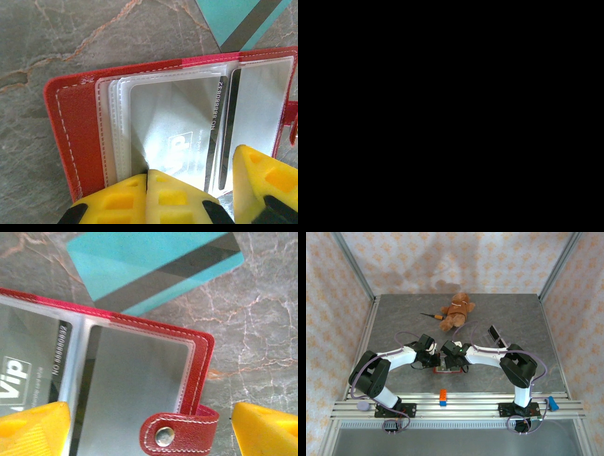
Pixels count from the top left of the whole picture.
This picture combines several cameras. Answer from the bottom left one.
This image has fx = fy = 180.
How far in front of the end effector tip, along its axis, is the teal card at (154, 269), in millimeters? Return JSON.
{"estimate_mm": 40}
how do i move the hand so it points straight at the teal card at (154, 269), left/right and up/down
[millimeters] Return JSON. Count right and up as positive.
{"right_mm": 1, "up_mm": 65}
